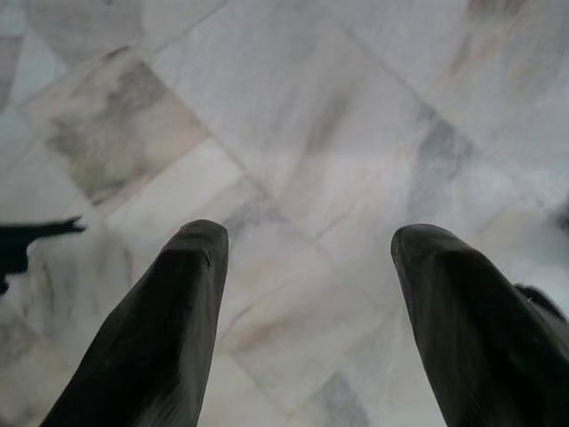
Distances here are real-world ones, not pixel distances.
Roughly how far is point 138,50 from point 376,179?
0.596 m

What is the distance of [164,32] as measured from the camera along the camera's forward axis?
0.784 metres

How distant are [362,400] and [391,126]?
500 mm

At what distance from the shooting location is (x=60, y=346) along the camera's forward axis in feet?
2.793

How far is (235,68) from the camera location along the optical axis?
730 mm

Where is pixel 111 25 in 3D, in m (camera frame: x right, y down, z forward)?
(-0.405, -0.428, 0.825)

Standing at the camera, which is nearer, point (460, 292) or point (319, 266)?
point (460, 292)

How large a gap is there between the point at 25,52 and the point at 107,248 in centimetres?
52.8

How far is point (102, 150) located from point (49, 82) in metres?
0.229

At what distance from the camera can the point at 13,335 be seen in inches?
34.69

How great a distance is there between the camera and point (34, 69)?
2.860 ft

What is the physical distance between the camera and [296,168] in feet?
2.279

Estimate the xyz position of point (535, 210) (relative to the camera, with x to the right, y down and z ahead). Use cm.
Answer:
(40.9, -0.4, 60.1)

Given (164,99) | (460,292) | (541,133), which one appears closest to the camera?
(460,292)

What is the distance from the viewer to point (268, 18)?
715mm

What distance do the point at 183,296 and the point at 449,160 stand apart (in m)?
0.652

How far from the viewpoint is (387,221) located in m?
0.655

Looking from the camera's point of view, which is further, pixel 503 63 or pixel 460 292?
pixel 503 63

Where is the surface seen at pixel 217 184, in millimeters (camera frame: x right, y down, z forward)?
(-144, -57, 734)

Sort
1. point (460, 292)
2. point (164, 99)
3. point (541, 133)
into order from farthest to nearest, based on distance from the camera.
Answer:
point (164, 99) > point (541, 133) > point (460, 292)

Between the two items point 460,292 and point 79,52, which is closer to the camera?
point 460,292

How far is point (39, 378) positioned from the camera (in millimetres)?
862

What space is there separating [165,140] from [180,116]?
0.196 ft
